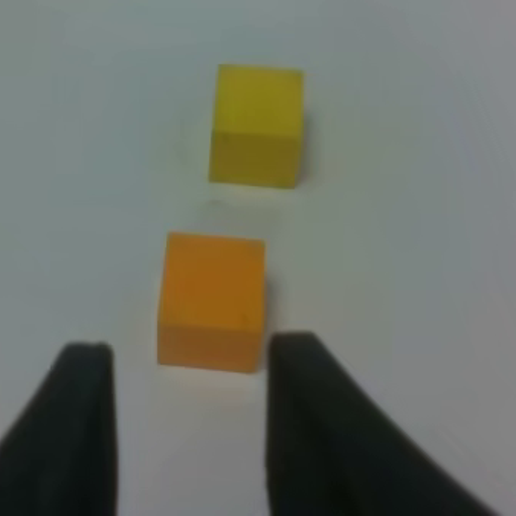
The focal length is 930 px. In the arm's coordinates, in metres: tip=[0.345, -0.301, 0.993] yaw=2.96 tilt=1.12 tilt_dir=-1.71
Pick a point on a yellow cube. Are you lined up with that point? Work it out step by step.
Yellow cube: pixel (258, 125)
Going straight down, the gripper lands: below the image
Offset right in the image ≈ 0.039 m
Offset up in the image ≈ 0.224 m
Image right, in the arm's axes = (cos(yaw), sin(yaw)) = (cos(2.96), sin(2.96)) = (-0.984, 0.181)
Image up, in the arm's axes = (-sin(yaw), cos(yaw)) = (-0.181, -0.984)
Move = offset right × image right + offset up × image up = 0.039 × (-0.984, 0.181) + 0.224 × (-0.181, -0.984) = (-0.079, -0.213) m
New position = tip + move = (0.345, -0.301) + (-0.079, -0.213) = (0.266, -0.514) m
Length of the move = √((-0.079)² + (-0.213)²) = 0.227 m
Lined up (within 0.02 m)? 0.227 ≥ 0.02, so no
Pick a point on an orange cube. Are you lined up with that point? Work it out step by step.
Orange cube: pixel (211, 299)
Going straight down, the gripper lands: below the image
Offset right in the image ≈ 0.013 m
Offset up in the image ≈ 0.139 m
Image right, in the arm's axes = (cos(yaw), sin(yaw)) = (cos(2.96), sin(2.96)) = (-0.984, 0.181)
Image up, in the arm's axes = (-sin(yaw), cos(yaw)) = (-0.181, -0.984)
Move = offset right × image right + offset up × image up = 0.013 × (-0.984, 0.181) + 0.139 × (-0.181, -0.984) = (-0.038, -0.134) m
New position = tip + move = (0.345, -0.301) + (-0.038, -0.134) = (0.307, -0.435) m
Length of the move = √((-0.038)² + (-0.134)²) = 0.139 m
Lined up (within 0.02 m)? 0.139 ≥ 0.02, so no
